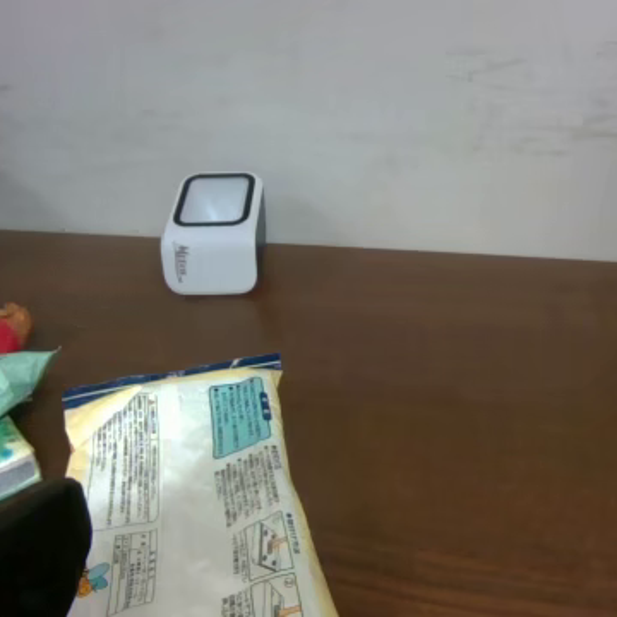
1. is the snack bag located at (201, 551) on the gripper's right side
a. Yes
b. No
b.
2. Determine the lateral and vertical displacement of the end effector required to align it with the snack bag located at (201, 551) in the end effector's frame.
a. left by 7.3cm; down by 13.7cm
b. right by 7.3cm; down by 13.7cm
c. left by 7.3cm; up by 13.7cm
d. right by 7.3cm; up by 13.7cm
a.
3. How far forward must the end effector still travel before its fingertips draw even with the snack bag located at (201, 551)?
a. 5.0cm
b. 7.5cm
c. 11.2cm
c.
